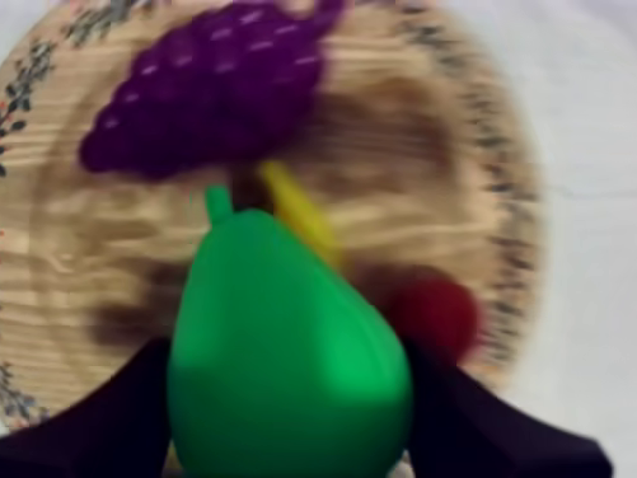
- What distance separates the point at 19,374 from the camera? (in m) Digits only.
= 0.20
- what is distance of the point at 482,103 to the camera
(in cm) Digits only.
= 23
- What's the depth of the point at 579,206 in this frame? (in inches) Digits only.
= 10
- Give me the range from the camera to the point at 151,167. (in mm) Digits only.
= 196
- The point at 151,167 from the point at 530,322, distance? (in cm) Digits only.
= 20
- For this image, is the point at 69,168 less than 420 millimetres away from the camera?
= yes
